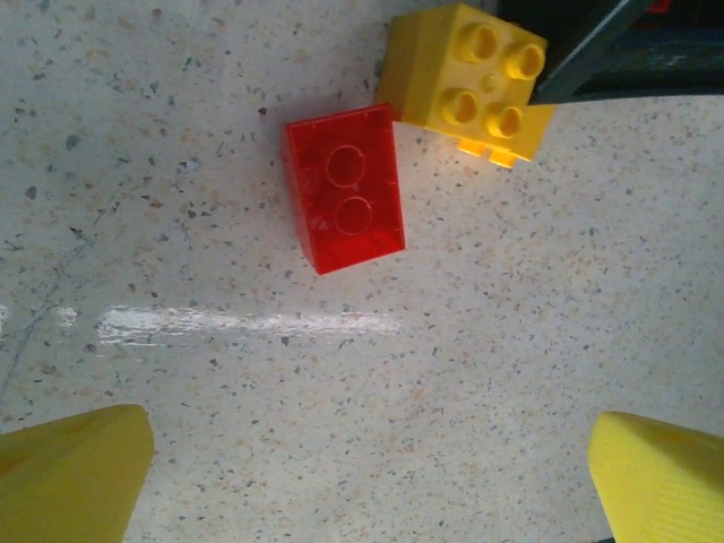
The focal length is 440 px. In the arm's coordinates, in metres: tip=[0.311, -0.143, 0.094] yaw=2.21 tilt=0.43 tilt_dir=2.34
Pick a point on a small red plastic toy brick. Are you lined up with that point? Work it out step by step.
Small red plastic toy brick: at (341, 166)
Where the gripper would land: (277, 280)
Gap right in the picture ≈ 0.017 m
Gap up in the picture ≈ 0.043 m
Picture right, in the arm's axes = (cos(yaw), sin(yaw)) = (cos(2.21), sin(2.21)) = (-0.597, 0.803)
Picture up, in the arm's axes = (-sin(yaw), cos(yaw)) = (-0.803, -0.597)
Move = gap right · picture right + gap up · picture up = 0.017 · (-0.597, 0.803) + 0.043 · (-0.803, -0.597) = (-0.045, -0.012) m
New position = tip + move = (0.311, -0.143) + (-0.045, -0.012) = (0.266, -0.155) m
Length of the move = √((-0.045)² + (-0.012)²) = 0.047 m
Lined up (within 0.02 m)? 0.047 ≥ 0.02, so no
